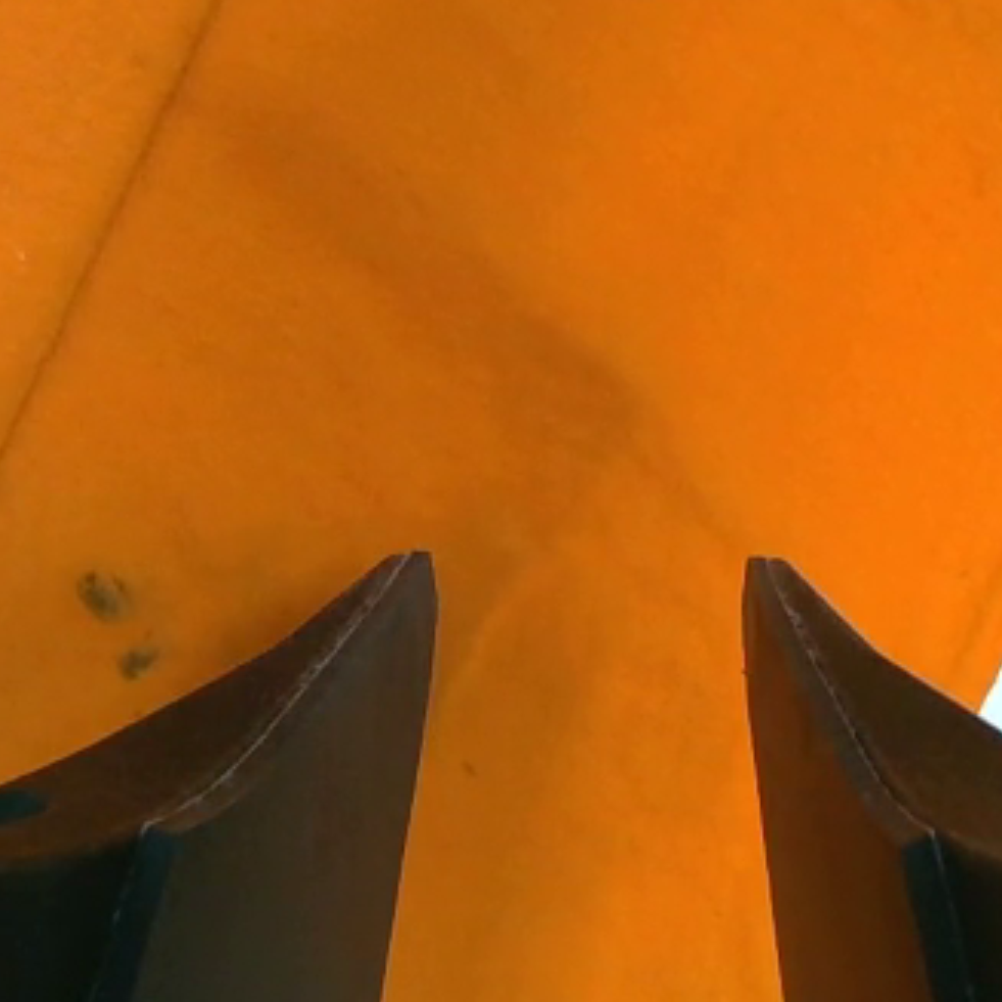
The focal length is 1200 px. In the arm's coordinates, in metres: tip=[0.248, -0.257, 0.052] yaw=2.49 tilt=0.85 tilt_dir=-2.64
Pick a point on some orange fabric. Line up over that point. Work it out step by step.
Orange fabric: at (592, 142)
Where the gripper would land: (502, 535)
Gap right in the picture ≈ 0.014 m
Gap up in the picture ≈ 0.057 m
Picture right, in the arm's axes = (cos(yaw), sin(yaw)) = (cos(2.49), sin(2.49)) = (-0.795, 0.606)
Picture up, in the arm's axes = (-sin(yaw), cos(yaw)) = (-0.606, -0.795)
Move = gap right * picture right + gap up * picture up = 0.014 * (-0.795, 0.606) + 0.057 * (-0.606, -0.795) = (-0.046, -0.037) m
Goal = tip + move = (0.248, -0.257) + (-0.046, -0.037) = (0.202, -0.294) m
Length of the move = sqrt((-0.046)^2 + (-0.037)^2) = 0.059 m
Lined up before the move (within 0.02 m)? 0.059 >= 0.02, so no
